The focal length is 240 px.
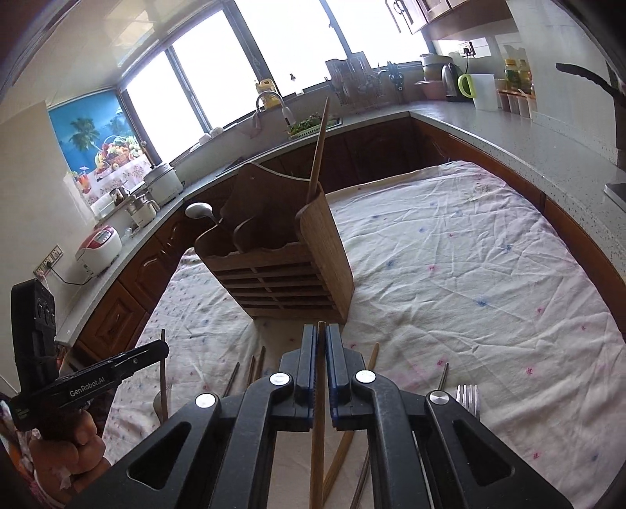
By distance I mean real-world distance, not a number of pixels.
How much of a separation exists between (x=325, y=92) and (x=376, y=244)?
1.492 m

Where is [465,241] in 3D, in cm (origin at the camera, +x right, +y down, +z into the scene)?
(19.9, -3.6, 28.2)

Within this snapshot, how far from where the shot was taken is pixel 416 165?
1.094 m

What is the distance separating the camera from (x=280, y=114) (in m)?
1.427

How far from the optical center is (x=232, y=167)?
4.400 feet

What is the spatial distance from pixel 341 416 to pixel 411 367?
0.538 ft

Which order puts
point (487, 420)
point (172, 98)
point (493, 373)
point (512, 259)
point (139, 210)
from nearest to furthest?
point (487, 420)
point (493, 373)
point (512, 259)
point (139, 210)
point (172, 98)

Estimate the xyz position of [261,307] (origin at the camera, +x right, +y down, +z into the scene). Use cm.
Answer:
(-7.2, 5.0, 29.9)

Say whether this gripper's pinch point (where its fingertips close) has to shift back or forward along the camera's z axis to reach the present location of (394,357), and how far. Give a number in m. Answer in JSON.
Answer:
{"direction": "forward", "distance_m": 0.085}

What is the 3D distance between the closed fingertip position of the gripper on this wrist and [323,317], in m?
0.147

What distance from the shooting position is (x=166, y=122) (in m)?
1.607

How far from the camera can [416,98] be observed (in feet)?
3.784

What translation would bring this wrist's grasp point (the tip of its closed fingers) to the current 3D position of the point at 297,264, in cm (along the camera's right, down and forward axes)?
(-2.0, -4.0, 9.1)

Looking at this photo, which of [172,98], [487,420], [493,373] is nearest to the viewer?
[487,420]

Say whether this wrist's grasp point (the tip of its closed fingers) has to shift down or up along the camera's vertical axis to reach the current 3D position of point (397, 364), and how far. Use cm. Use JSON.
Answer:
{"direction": "down", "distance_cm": 5.4}

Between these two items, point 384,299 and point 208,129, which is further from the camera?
point 208,129

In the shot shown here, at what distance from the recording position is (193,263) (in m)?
0.559

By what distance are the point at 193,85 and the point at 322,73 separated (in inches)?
43.91

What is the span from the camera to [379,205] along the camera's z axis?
428 millimetres

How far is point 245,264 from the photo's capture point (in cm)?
24.1

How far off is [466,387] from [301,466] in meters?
0.160

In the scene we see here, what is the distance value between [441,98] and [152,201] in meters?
1.903

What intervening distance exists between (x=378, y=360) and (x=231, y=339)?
0.203m

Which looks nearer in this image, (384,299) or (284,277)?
(284,277)

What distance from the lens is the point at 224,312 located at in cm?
36.2

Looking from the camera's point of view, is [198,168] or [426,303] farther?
[198,168]

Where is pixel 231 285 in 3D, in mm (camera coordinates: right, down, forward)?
(-106, 21, 282)
